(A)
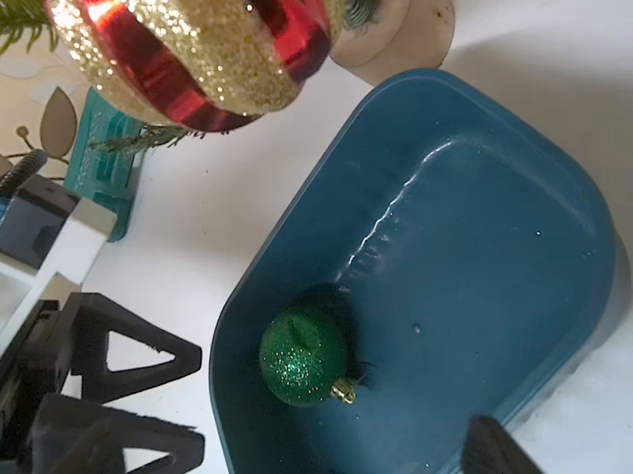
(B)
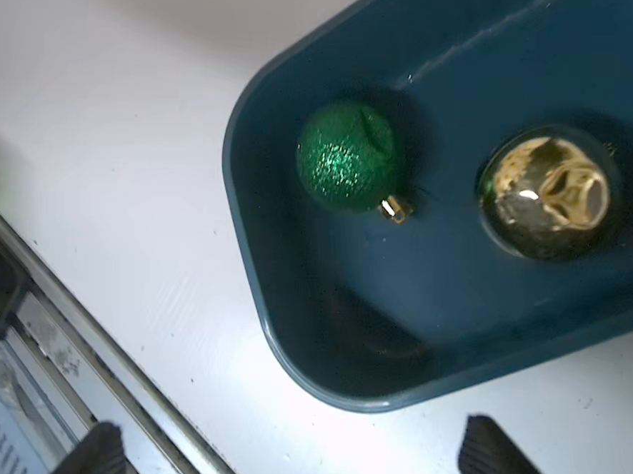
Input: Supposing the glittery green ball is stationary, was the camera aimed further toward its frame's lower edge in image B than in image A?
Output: yes
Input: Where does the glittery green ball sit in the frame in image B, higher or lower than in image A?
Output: higher
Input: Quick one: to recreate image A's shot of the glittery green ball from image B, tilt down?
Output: no
